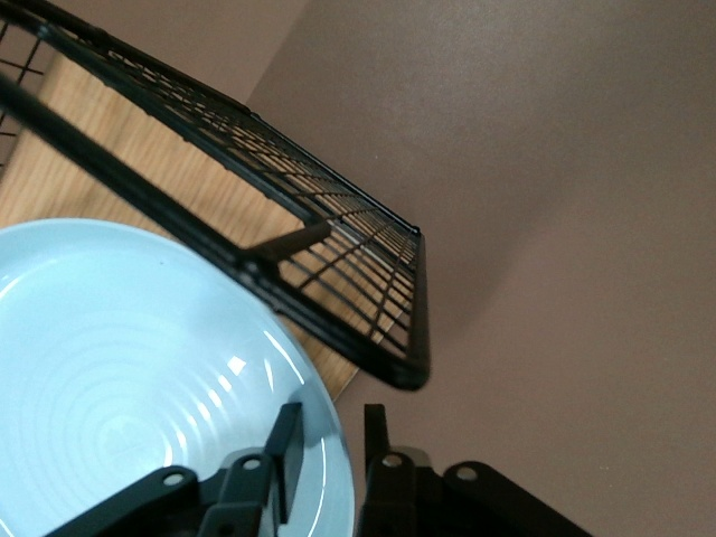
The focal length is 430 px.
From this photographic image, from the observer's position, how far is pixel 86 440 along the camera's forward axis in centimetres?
17.2

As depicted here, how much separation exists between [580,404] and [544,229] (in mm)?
130

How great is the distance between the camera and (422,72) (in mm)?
286

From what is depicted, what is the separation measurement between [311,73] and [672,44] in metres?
0.227

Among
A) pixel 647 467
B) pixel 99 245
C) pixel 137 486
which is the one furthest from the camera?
pixel 647 467

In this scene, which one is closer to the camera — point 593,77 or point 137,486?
point 137,486

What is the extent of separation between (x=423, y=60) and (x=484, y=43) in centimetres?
4.0

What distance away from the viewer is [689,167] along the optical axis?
0.272 m

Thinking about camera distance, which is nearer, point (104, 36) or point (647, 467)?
point (104, 36)

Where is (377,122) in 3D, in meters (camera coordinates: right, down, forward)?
(0.011, -0.101, 0.296)

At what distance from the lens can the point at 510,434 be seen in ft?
1.053

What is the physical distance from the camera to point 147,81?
0.164m

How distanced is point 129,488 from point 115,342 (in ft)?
0.235

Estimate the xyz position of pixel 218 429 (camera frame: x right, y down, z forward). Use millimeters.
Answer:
(-54, 60, 163)

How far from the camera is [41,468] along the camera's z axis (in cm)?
17.6

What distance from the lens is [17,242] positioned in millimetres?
147

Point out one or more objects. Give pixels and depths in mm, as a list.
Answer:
- plate (124,370): 165 mm

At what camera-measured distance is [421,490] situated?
0.358ft
